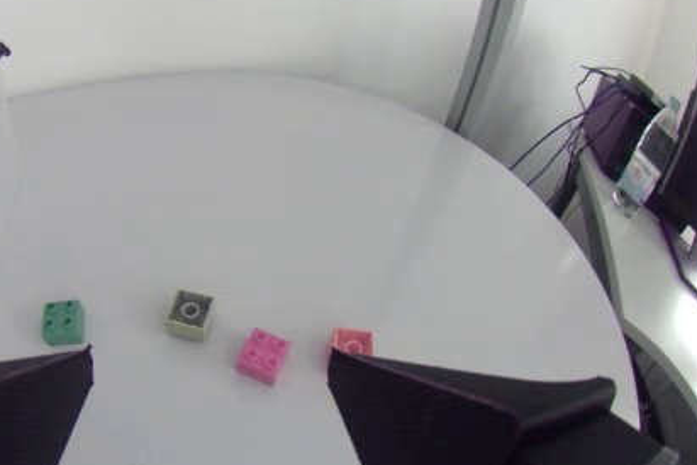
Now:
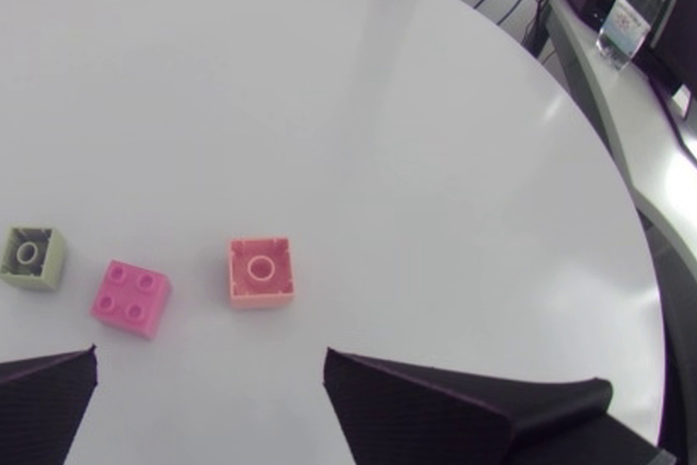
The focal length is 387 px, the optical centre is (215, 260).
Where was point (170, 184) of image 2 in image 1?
[291, 284]
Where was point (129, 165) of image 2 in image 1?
[262, 265]
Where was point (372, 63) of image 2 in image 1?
[431, 217]
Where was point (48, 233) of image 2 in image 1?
[209, 300]
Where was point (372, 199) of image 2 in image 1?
[423, 315]
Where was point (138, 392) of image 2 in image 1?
[258, 420]
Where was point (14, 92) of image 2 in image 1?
[162, 183]
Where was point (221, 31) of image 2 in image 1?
[327, 175]
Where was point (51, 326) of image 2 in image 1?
[195, 365]
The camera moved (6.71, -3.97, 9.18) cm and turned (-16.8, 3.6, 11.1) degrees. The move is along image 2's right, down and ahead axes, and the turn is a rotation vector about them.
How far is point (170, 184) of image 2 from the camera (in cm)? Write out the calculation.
In image 1: (291, 284)
Lens distortion: small
Corrected for the turn = (291, 284) rotated by (16.8, -3.6, -11.1) degrees = (260, 157)
Disparity in x = 260 - 170 = 90 px
Pixels from centre = 260 - 215 = 45 px
Depth = (focal length × move right - pixels from centre × move ahead) / disparity = (387 × 6.71 - 45 × 9.18) / 90 = (2596.77 - 413.1) / 90 = 2183.67 / 90 = 24.3 cm
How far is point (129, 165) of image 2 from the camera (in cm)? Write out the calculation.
In image 1: (262, 265)
Lens distortion: small
Corrected for the turn = (262, 265) rotated by (16.8, -3.6, -11.1) degrees = (228, 142)
Disparity in x = 228 - 129 = 99 px
Pixels from centre = 228 - 215 = 13 px
Depth = (focal length × move right - pixels from centre × move ahead) / disparity = (387 × 6.71 - 13 × 9.18) / 99 = (2596.77 - 119.34) / 99 = 2477.43 / 99 = 25.0 cm
